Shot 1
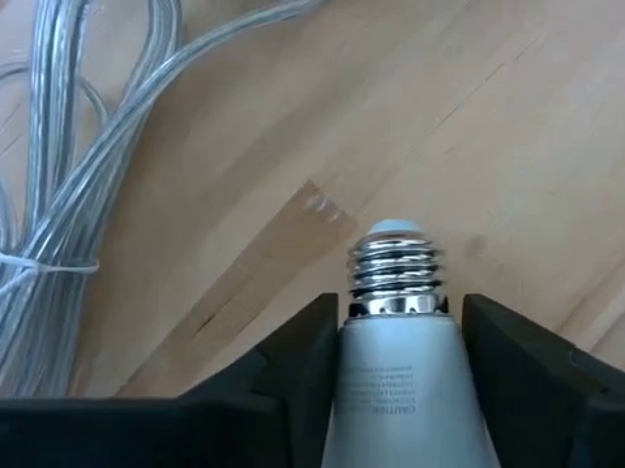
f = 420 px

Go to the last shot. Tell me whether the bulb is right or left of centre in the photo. right
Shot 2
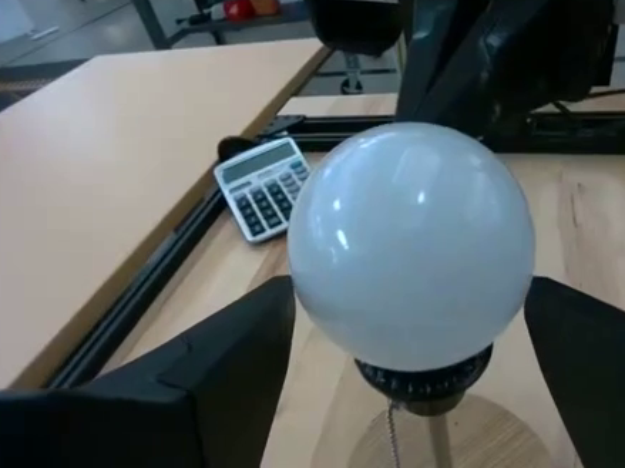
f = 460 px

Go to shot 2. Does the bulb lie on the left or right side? right
